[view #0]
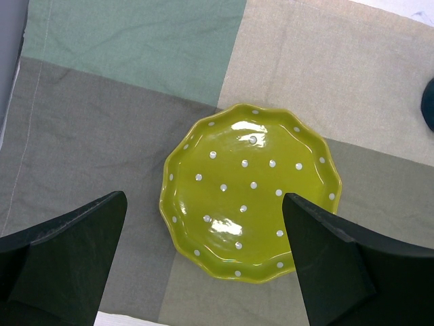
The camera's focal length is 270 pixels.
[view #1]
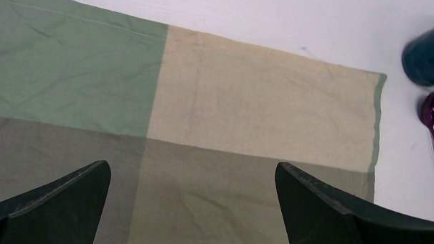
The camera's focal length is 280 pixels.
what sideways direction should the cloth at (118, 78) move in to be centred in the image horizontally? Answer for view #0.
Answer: right
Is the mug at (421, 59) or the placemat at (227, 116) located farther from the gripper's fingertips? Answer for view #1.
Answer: the mug
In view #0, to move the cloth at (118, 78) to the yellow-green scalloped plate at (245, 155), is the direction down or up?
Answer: down
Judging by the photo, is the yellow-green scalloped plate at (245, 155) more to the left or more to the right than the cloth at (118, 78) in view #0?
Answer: right
